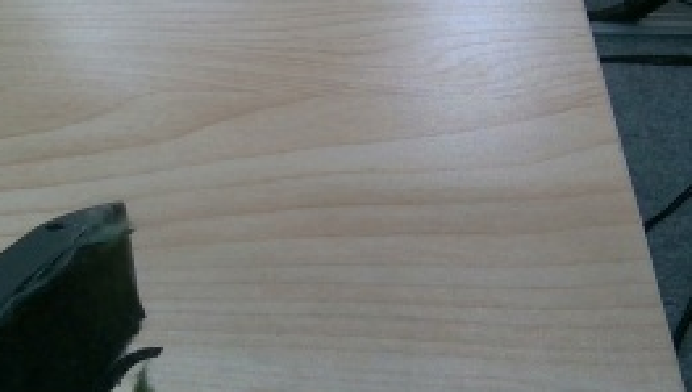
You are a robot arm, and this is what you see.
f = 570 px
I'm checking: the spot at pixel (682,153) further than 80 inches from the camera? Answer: no
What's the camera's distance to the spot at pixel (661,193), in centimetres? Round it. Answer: Close to 109 centimetres.
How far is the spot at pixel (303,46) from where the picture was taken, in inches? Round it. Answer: The depth is 8 inches.
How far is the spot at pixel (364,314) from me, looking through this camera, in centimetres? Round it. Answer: It's roughly 13 centimetres from the lens.
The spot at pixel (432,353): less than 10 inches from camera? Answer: yes
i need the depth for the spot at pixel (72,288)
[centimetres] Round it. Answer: That's 7 centimetres.
